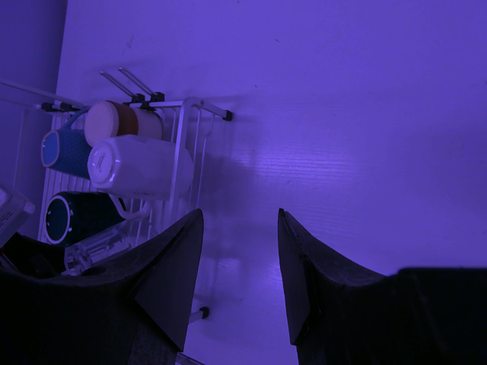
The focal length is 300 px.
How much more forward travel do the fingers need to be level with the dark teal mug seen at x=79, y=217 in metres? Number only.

0.14

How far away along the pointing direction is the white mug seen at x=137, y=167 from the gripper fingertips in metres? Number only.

0.15

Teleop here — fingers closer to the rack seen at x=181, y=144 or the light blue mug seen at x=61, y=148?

rack

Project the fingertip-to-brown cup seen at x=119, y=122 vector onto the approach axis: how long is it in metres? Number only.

0.22

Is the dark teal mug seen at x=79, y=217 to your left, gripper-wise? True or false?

true

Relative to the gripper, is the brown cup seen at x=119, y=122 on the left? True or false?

true

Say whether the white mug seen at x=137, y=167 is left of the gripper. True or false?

true

